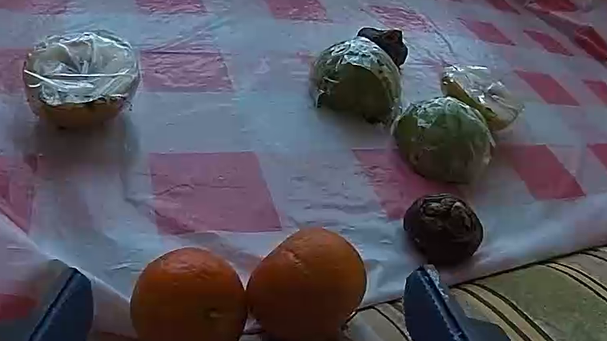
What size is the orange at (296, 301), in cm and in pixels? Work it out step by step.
Physical span ≈ 4.3 cm
Edge pixels: (272, 336), (342, 238)
Span in pixels = √((342 - 272)² + (336 - 238)²) = 120 px
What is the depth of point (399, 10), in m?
0.49
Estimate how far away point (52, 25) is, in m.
0.34
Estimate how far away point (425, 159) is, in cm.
27.3
